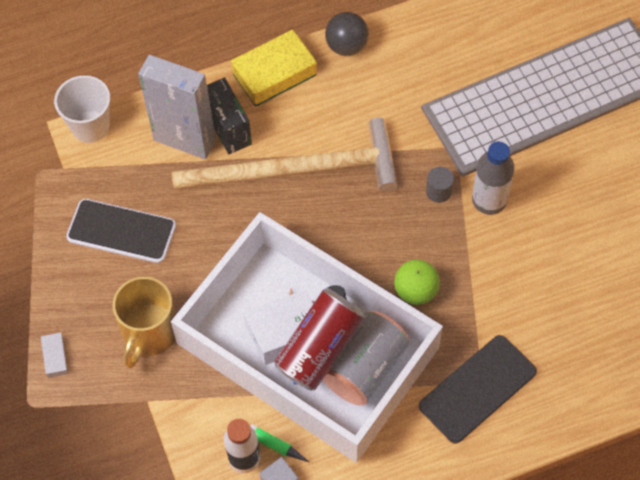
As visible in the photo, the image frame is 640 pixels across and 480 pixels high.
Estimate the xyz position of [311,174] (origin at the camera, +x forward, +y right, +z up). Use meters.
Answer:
(2.104, -0.012, 0.095)

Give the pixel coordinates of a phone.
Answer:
(121,230)

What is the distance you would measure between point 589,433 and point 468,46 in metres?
0.633

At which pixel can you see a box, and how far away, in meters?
(177,106), 2.008 meters

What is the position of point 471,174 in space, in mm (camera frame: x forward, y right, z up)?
(2100, 221, 95)

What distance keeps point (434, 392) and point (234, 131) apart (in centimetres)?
47.3

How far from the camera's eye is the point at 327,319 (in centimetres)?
184.5

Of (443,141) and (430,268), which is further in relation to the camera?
(443,141)

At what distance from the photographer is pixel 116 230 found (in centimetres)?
205.8

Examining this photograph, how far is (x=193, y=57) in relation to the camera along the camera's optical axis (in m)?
3.109

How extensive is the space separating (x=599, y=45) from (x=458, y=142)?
0.277 m

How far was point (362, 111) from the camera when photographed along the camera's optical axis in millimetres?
2151

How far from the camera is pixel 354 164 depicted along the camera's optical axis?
6.866 feet

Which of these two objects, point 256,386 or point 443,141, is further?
point 443,141

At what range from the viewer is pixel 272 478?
6.110 ft

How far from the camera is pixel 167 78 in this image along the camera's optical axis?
196.7cm

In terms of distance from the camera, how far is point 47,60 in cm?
311.1

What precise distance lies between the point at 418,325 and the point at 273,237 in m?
0.241
